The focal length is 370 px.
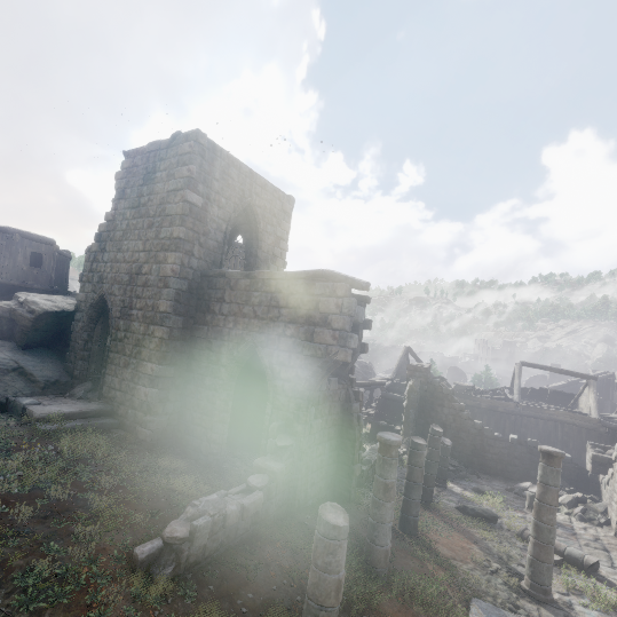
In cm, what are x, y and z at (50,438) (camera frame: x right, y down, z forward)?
(-734, 371, 993)

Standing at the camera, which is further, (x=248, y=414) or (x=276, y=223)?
(x=276, y=223)

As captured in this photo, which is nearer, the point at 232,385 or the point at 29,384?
the point at 232,385

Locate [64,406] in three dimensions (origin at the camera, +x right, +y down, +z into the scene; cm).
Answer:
(-803, 323, 1153)

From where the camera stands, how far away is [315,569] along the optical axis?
5.62 metres

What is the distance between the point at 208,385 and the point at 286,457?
384 centimetres

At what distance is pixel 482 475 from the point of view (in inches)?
820

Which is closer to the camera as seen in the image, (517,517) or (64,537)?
(64,537)

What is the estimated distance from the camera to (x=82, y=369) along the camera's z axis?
1409 cm

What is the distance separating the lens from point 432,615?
7876 millimetres

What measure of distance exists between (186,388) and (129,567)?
6.56m

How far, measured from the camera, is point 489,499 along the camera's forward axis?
1716 centimetres

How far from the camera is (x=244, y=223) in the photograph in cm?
1818

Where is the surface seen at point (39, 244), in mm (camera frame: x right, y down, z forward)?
(-16760, -3977, 22086)

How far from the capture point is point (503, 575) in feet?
34.1

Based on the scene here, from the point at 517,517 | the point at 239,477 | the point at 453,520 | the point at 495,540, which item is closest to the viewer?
the point at 239,477

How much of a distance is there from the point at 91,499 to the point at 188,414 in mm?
4794

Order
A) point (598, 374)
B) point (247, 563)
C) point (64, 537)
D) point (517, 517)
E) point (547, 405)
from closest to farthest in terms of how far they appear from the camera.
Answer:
point (64, 537), point (247, 563), point (517, 517), point (547, 405), point (598, 374)

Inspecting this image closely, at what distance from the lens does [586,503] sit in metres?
17.3

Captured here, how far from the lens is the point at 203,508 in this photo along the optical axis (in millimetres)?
6989

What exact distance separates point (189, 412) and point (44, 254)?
1759cm

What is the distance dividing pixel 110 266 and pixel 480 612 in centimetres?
1543

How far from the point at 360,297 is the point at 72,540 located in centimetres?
1014
